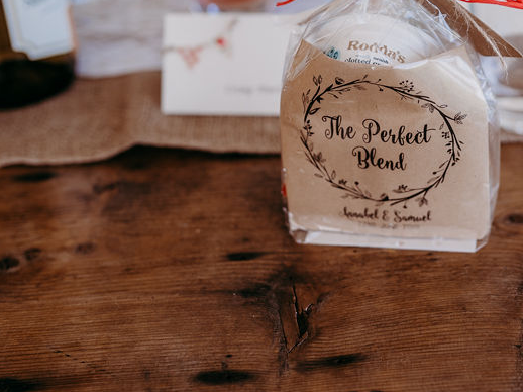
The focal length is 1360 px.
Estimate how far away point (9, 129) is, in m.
0.719
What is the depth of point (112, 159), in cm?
70.1
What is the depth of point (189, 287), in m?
0.616
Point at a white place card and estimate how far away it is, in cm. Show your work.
Pixel: (224, 63)
Edge pixels: (162, 78), (307, 14)
Apparent size = sqrt((307 - 162)^2 + (78 - 14)^2) = 158 px
True size: about 8.4 cm
Depth = focal length * true size / apparent size = 1360 * 8.4 / 158 = 72.3 cm
